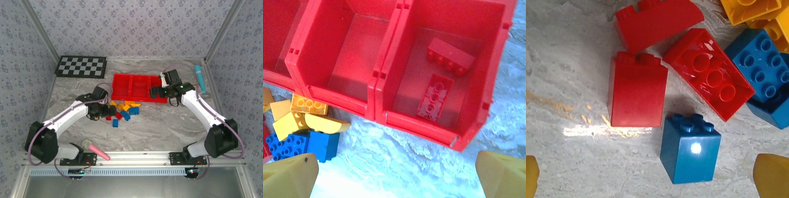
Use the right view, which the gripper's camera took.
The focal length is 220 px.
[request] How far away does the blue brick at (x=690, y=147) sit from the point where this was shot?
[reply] 14.7 cm.
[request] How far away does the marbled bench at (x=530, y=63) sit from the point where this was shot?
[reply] 14.0 cm.
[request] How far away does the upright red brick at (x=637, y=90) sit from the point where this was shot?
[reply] 12.8 cm.
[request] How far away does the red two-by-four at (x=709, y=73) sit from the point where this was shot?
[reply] 14.6 cm.
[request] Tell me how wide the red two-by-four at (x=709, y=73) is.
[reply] roughly 3.1 cm
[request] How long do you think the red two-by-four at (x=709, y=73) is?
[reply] It measures roughly 6.6 cm.
